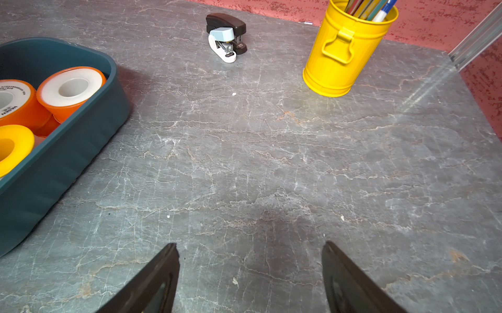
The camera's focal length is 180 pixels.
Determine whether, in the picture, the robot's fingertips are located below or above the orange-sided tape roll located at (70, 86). Below
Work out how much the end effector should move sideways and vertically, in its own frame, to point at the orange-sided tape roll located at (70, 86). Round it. 22 cm to the left; 6 cm up
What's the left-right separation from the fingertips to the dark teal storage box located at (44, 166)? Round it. 19 cm to the left
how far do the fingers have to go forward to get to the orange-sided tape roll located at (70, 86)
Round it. Approx. 17 cm
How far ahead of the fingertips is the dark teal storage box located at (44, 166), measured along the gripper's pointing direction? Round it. Approx. 8 cm
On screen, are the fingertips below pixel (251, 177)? Yes
